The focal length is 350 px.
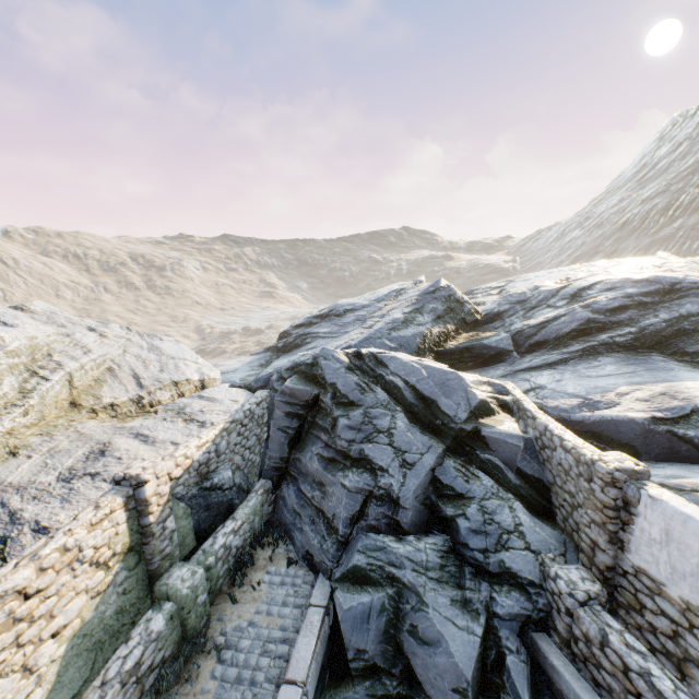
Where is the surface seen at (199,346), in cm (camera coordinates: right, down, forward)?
(-3298, -60, 7675)

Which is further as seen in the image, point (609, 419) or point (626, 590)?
point (609, 419)

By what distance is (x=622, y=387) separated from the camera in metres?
10.7

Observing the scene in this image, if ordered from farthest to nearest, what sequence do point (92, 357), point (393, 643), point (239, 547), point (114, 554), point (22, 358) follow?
point (92, 357)
point (22, 358)
point (239, 547)
point (393, 643)
point (114, 554)

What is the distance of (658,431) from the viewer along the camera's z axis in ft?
29.2

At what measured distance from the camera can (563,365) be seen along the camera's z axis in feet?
43.4

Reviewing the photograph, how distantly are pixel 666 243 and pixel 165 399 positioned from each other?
94900mm

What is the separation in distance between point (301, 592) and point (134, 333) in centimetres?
1499

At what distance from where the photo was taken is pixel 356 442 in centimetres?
830

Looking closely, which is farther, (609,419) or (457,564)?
(609,419)

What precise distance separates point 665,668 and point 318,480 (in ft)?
22.2

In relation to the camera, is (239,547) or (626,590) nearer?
(626,590)

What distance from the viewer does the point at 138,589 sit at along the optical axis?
6598 mm

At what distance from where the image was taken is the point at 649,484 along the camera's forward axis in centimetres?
569

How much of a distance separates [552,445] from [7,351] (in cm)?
1602

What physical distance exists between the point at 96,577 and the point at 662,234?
10133cm

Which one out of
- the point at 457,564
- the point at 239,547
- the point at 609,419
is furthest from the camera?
the point at 609,419

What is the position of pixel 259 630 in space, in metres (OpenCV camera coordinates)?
(-1.75, 5.46, 6.79)

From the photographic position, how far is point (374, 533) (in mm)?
7594

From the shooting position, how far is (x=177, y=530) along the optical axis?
7.68 metres

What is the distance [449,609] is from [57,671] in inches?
247

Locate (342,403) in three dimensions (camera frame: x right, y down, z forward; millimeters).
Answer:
(-189, 1443, 9328)

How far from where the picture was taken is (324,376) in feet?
32.3
